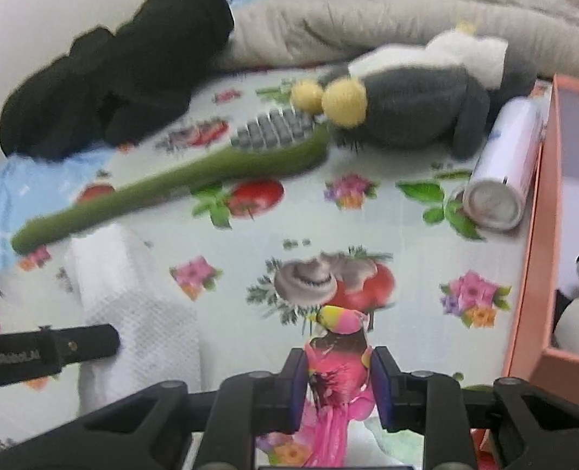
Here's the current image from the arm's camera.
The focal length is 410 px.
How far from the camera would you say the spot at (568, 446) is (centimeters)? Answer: About 5.4 cm
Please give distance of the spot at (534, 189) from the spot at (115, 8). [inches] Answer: About 76.1 in
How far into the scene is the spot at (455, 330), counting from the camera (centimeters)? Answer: About 28.1 cm
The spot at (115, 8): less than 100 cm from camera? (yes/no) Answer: No
